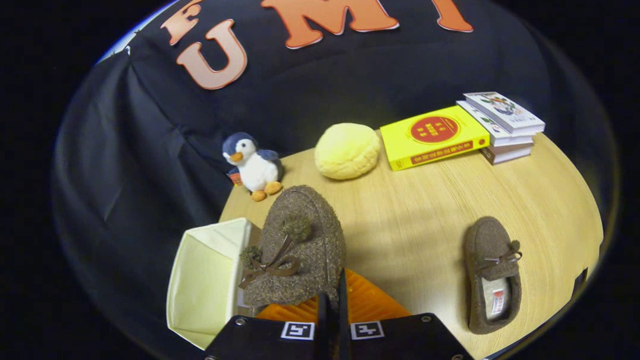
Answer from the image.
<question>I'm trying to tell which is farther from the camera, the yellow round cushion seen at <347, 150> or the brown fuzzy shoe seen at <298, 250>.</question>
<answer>The yellow round cushion.</answer>
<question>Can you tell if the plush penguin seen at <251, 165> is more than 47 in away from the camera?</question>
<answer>No.</answer>
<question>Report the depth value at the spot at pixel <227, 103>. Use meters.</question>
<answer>0.676 m.</answer>
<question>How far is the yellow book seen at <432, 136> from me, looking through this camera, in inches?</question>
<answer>16.3 in.</answer>
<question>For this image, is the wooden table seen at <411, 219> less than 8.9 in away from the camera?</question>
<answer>No.</answer>
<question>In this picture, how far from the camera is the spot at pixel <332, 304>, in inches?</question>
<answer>3.5 in.</answer>
